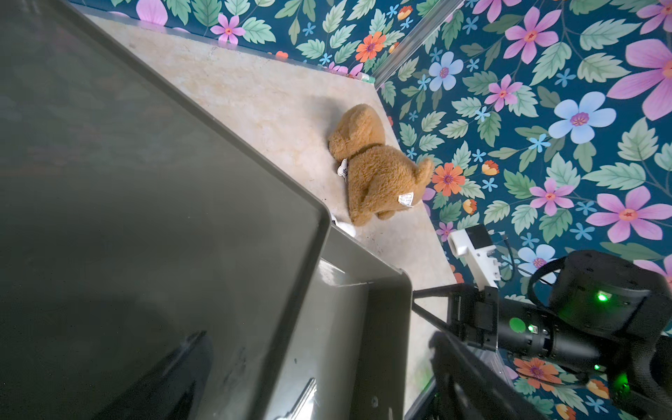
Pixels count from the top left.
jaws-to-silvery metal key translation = 1 inch left; 5 inches down; 2 inches forward.
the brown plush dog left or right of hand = Right.
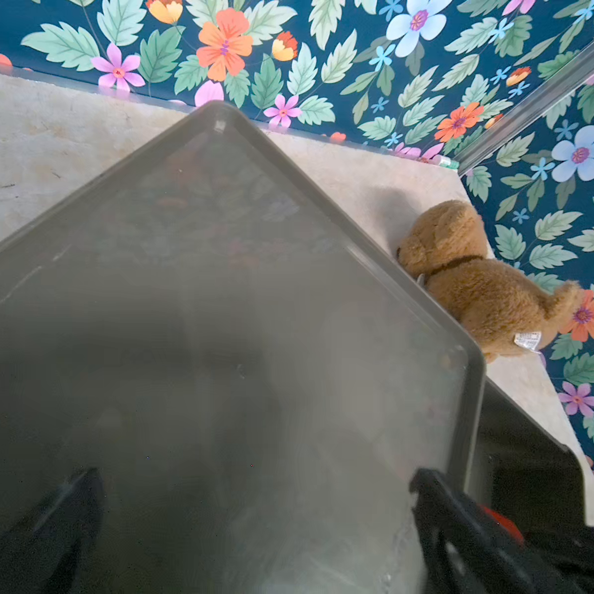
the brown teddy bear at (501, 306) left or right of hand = Right.
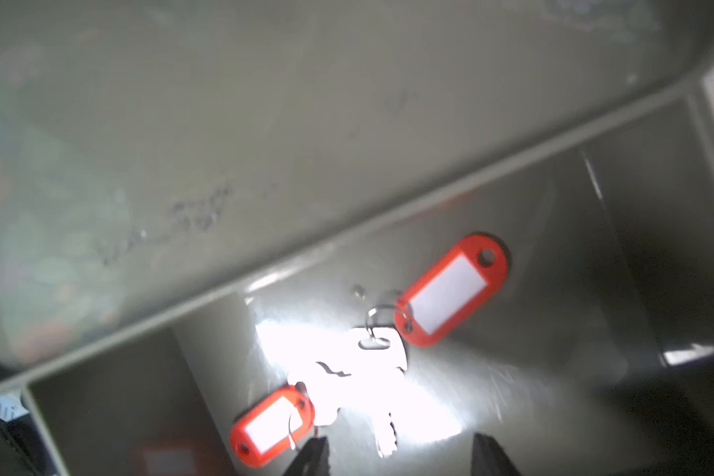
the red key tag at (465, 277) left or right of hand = Right.
